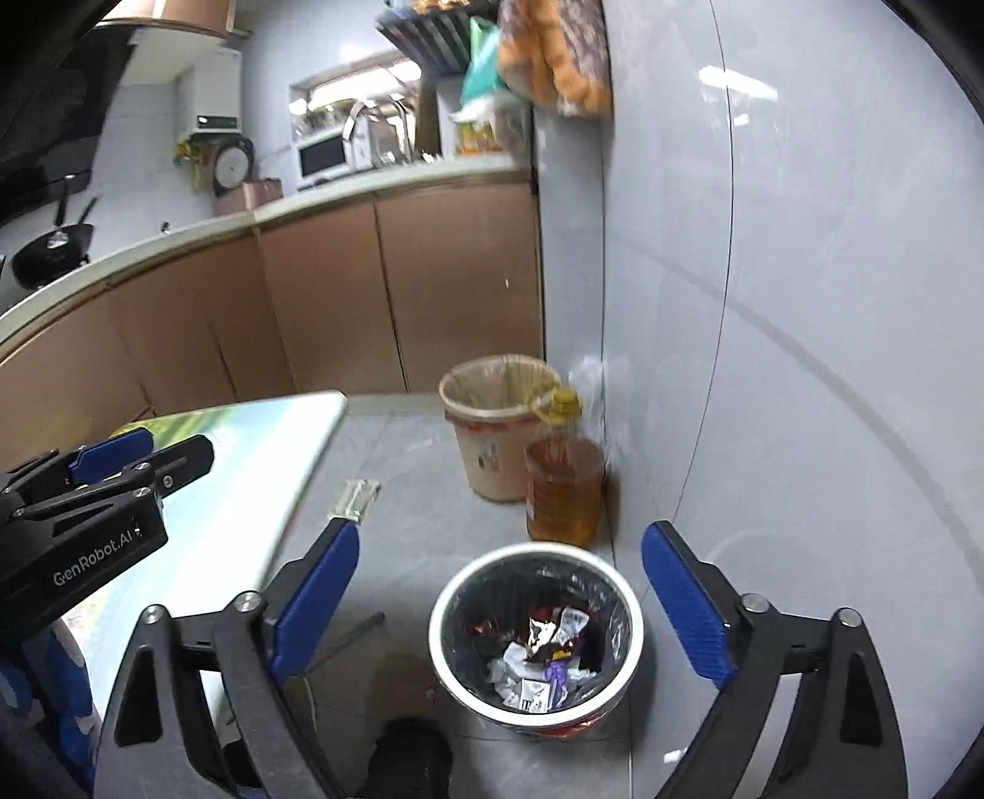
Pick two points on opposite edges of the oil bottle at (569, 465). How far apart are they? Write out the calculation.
Physical size ~ 14.5 cm
Edge pixels: (526, 462), (604, 469)
Apparent size = sqrt((604 - 526)**2 + (469 - 462)**2) = 78 px
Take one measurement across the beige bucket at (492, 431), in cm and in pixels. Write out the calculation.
Physical size ~ 34.6 cm
Edge pixels: (471, 488), (506, 354)
Apparent size = sqrt((506 - 471)**2 + (488 - 354)**2) = 138 px
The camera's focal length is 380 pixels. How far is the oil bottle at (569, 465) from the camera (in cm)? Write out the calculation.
Distance from the camera = focal length * physical size / apparent size = 380 * 14.5 / 78 = 70.6 cm
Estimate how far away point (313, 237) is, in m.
0.97
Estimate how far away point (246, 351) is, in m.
0.99
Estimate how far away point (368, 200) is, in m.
0.90
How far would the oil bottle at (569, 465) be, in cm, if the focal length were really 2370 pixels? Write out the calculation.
Distance from the camera = focal length * physical size / apparent size = 2370 * 14.5 / 78 = 440.6 cm
